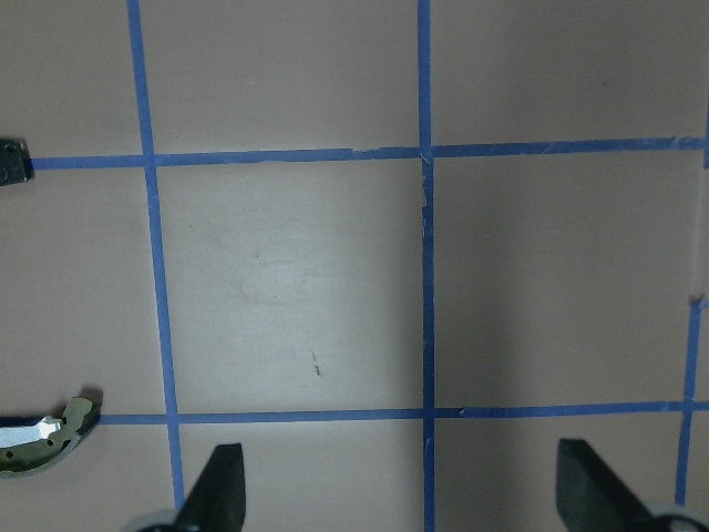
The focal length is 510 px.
How far does the camera sit from pixel (424, 75)?
1. 0.431 m 2. 0.245 m 3. 0.080 m 4. 0.140 m
1
Judge whether pixel (264, 453) lies more than 1 m away from the camera.
1. No 2. Yes
1
Calculate the distance from pixel (424, 75) to pixel (36, 198).
1. 0.355 m 2. 0.504 m 3. 0.250 m
1
Please tell me the depth of pixel (275, 245) as seen from the camera.
1. 0.254 m 2. 0.457 m
2
Determine whether pixel (404, 216) is located at a distance greater than 0.84 m from the camera.
1. Yes 2. No
2
